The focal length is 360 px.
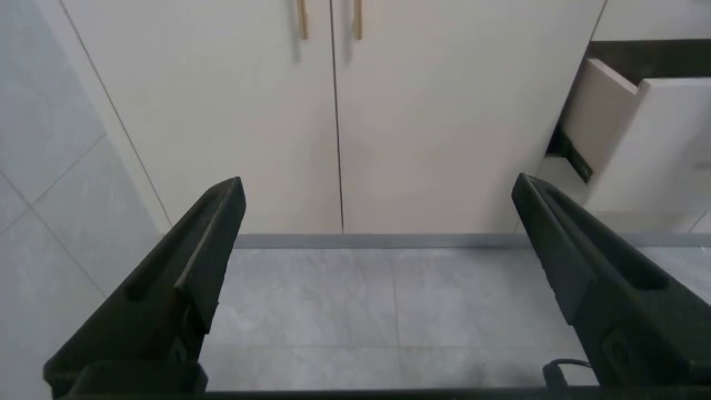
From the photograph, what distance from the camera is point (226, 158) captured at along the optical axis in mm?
731

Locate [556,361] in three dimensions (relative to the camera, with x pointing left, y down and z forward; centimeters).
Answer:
(-43.9, 35.0, 77.1)

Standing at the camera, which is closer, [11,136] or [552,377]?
[11,136]

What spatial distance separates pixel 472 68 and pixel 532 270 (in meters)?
0.59

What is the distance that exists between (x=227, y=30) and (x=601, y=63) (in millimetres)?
631

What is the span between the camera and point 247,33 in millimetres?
568

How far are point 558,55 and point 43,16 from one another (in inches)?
32.23

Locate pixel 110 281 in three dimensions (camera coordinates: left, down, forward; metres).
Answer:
(0.472, 0.155, 0.682)

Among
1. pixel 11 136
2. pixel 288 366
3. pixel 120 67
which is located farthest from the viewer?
pixel 288 366

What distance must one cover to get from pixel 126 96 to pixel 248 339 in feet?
1.84

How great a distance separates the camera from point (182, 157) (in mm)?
724

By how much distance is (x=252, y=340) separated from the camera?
81.7cm

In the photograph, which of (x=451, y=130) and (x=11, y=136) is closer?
(x=11, y=136)

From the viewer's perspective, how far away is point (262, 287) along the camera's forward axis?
0.92 m

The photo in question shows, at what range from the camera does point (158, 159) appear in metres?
0.73

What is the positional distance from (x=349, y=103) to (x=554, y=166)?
1.496 feet

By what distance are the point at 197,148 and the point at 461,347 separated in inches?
27.98

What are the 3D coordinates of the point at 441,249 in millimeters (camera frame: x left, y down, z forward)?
(-240, 132, 994)

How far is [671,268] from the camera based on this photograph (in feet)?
3.09

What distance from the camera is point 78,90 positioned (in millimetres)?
603

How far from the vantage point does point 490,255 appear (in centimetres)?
98.0

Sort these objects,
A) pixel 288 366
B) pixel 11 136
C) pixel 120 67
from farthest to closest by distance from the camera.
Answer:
pixel 288 366 → pixel 120 67 → pixel 11 136

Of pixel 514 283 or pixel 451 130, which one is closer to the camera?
pixel 451 130
